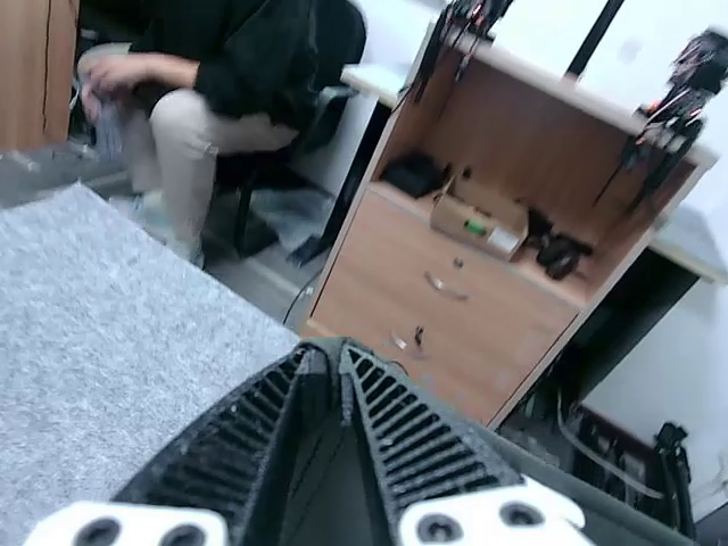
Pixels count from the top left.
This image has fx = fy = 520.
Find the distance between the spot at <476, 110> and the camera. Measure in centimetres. 117.0 cm
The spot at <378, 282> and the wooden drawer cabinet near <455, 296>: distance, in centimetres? 17.4 cm
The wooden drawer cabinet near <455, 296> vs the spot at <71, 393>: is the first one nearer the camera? no
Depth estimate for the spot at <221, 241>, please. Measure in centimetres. 166.7 cm
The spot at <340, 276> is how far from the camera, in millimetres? 1191 mm
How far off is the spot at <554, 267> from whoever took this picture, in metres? 1.036 m
